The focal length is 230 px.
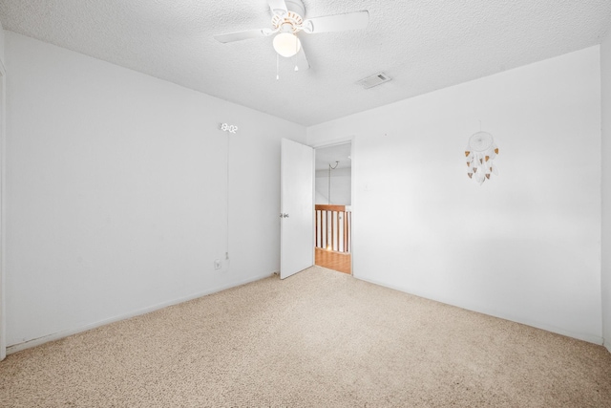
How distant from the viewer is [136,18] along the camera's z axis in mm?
1633

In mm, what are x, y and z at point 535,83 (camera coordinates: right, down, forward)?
(2102, -1101, 2111)

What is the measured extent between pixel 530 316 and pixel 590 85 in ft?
6.75

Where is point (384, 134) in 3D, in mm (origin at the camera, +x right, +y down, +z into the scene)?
(1069, -946, 3131)

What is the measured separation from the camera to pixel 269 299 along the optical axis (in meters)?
2.70

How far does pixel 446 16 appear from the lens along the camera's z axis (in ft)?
5.19

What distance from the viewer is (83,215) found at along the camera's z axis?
80.4 inches

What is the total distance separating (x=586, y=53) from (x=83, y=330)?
490cm

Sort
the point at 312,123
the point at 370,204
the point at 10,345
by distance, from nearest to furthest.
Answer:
the point at 10,345
the point at 370,204
the point at 312,123

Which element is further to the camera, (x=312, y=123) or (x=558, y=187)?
(x=312, y=123)

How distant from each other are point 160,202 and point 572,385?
359 centimetres

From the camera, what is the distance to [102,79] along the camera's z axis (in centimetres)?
212

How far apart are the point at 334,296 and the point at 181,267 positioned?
1820 millimetres

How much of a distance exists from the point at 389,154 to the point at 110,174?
312 cm

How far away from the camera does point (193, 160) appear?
2705 mm

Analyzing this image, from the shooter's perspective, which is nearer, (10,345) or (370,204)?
(10,345)

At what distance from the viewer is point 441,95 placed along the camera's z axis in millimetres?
2656

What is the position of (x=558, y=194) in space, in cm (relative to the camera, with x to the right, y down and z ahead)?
(222, -8, 202)

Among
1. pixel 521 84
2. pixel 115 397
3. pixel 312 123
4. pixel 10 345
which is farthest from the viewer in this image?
pixel 312 123

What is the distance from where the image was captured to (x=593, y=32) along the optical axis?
1729 mm

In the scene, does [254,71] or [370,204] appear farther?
[370,204]

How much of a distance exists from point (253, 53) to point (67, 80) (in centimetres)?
160

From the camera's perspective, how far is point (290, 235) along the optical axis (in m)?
3.52
